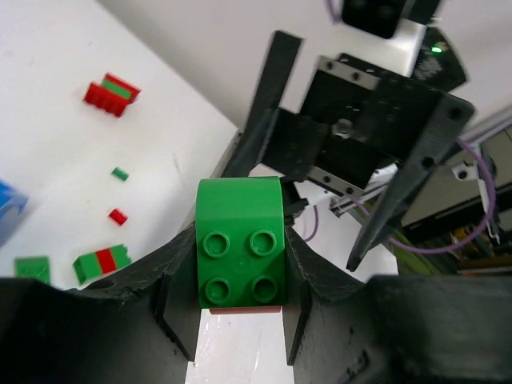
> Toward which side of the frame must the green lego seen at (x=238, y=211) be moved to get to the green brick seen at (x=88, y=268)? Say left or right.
Left.
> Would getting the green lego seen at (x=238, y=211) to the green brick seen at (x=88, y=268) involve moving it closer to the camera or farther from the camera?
Farther.
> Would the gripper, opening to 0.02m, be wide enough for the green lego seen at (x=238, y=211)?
Nope.
